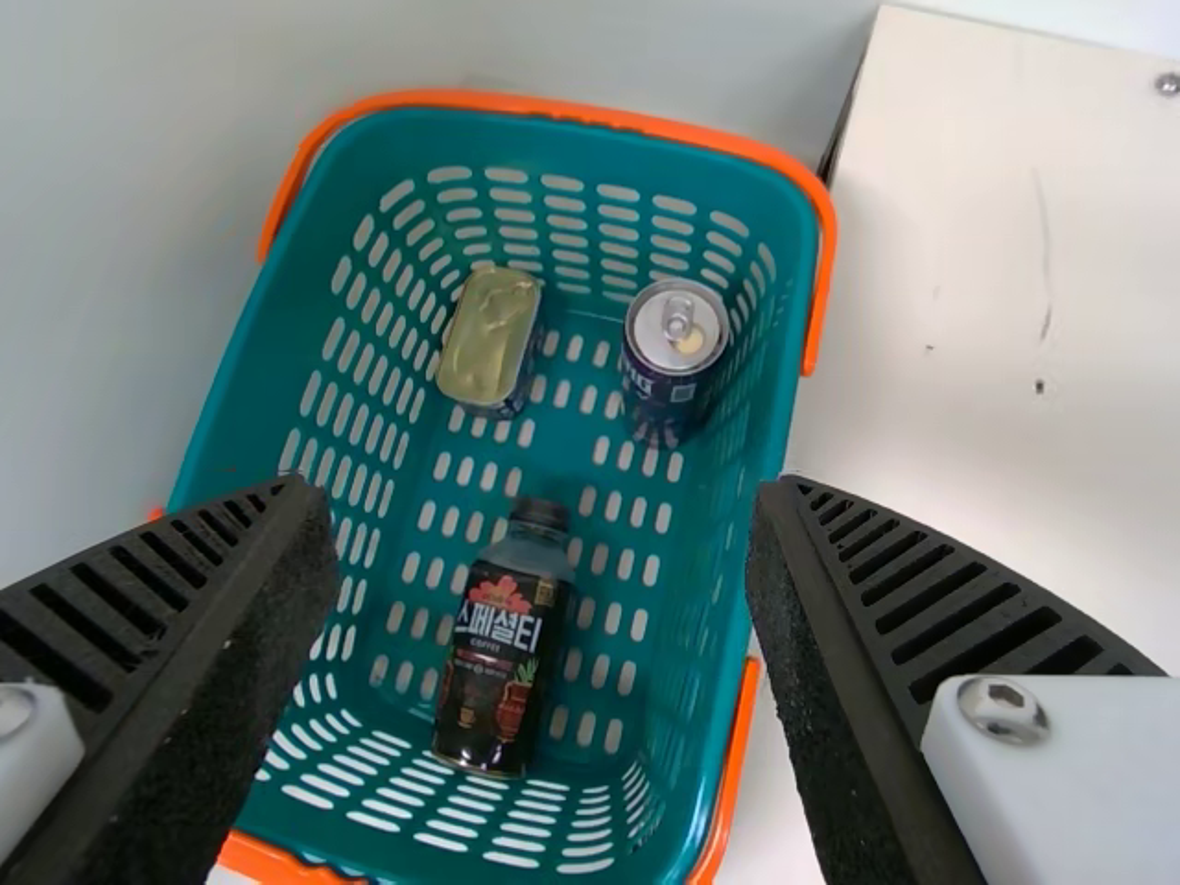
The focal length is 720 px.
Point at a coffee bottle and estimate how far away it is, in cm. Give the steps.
Location: (498, 662)
Edge pixels: (476, 769), (538, 500)
Size in the image = √((538 − 476)² + (769 − 500)²) = 276 px
Actual size ≈ 15.8 cm
Depth = focal length × actual size ÷ size in the image = 720 × 15.8 ÷ 276 = 41.2 cm
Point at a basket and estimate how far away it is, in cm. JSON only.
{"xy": [555, 115], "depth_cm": 37.9}
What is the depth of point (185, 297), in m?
0.428
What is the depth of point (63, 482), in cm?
40.0
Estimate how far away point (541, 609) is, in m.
0.422
